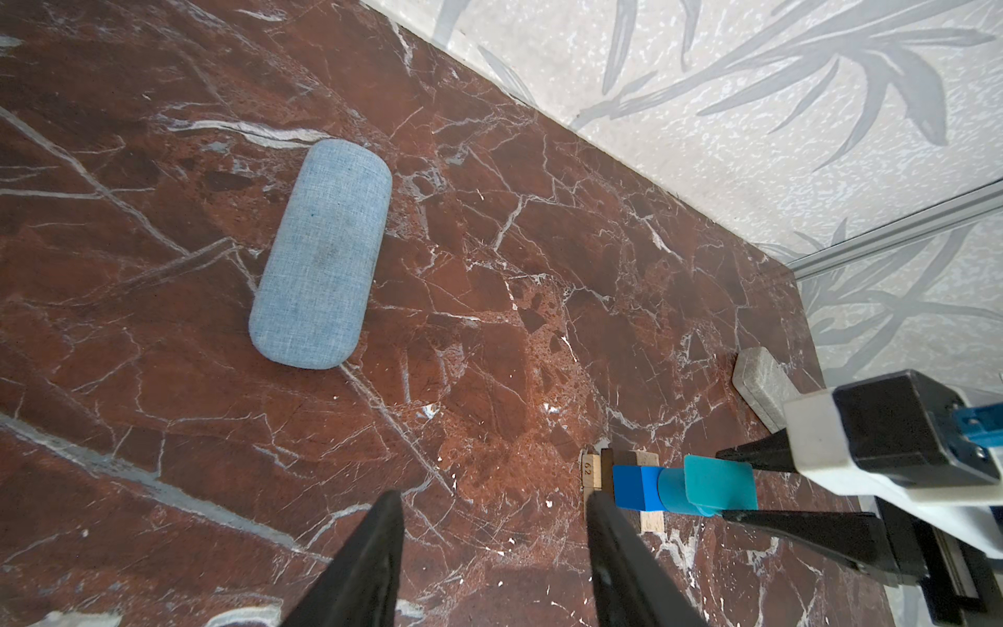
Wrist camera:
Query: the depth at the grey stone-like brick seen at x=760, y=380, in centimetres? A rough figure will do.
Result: Looks like 46cm.
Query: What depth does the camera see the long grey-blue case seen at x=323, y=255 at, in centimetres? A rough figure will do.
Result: 22cm, roughly.
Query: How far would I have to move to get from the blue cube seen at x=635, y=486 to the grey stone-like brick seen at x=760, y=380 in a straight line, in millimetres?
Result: Just about 301mm.
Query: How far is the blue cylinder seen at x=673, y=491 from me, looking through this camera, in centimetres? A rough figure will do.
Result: The depth is 26cm.
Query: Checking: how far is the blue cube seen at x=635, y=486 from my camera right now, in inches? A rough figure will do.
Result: 11in.
